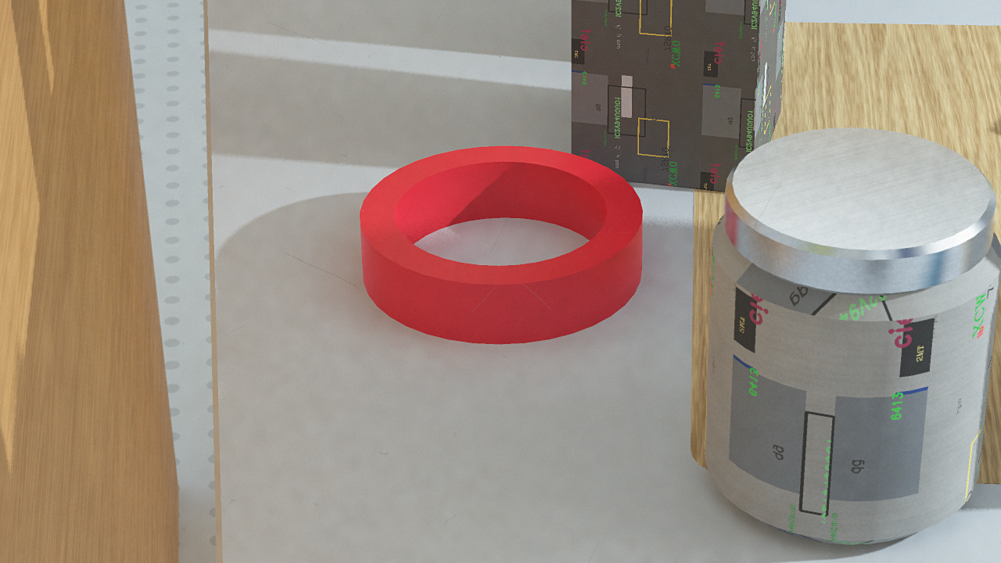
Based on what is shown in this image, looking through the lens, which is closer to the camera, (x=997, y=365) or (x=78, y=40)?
(x=997, y=365)

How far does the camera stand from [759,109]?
869 millimetres

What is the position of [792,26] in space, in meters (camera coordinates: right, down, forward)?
(0.128, -0.112, 1.008)

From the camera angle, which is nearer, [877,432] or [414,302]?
[877,432]

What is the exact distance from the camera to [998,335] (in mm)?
789

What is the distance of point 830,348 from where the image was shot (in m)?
0.649

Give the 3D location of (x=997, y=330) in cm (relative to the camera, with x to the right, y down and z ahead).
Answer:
(17.2, 1.7, 79.2)

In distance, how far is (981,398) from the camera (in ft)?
2.237

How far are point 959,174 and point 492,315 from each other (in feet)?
0.597

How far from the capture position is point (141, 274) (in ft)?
5.193

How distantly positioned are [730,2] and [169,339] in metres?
1.276

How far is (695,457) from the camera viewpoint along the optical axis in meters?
0.731

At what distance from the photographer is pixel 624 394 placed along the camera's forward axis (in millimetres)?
763

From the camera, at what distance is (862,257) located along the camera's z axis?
637 mm

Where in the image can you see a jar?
(851, 334)

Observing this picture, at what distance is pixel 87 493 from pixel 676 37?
0.378 metres

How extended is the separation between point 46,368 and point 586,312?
0.249 meters
